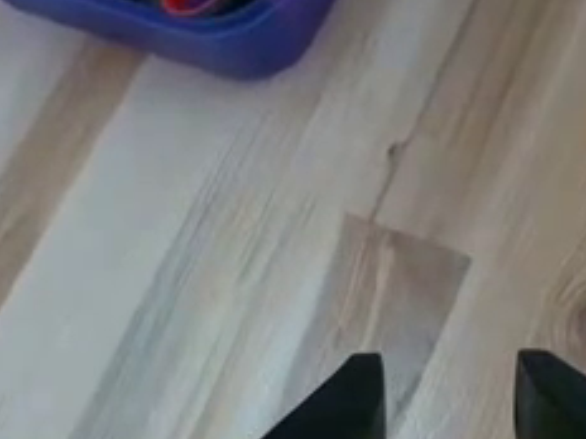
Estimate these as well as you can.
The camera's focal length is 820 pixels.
Input: Looking at this photo, what's the depth of the point at 23,238?
Output: ~27.2 cm
Input: Find out if the point at 114,109 is farther than 10 cm from the camera
Answer yes or no.
Output: Yes
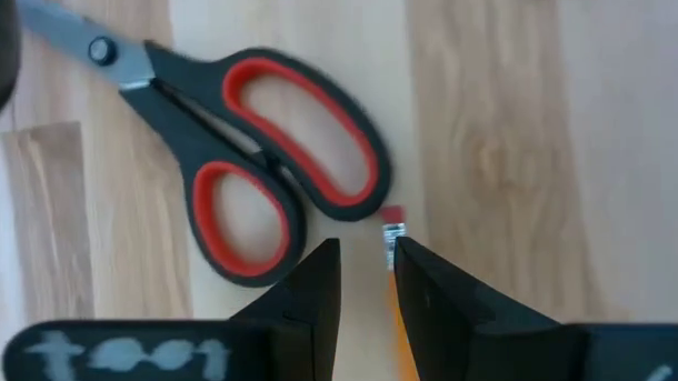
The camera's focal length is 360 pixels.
Input: Looking at this photo, what's the depth of the point at 461,329?
Output: ~6.4 cm
Input: Find out if the point at 477,218 is farther than 6 cm from the camera
Answer yes or no.
Output: Yes
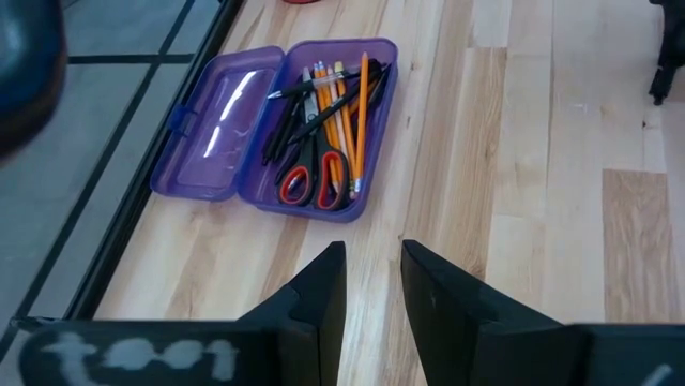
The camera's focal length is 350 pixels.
Input: Looking at this photo, what's the depth of the point at 669,271?
Output: ~26.3 cm
Input: Find out if the point at 233,222 is farther than 70 cm from the camera
Answer yes or no.
Output: No
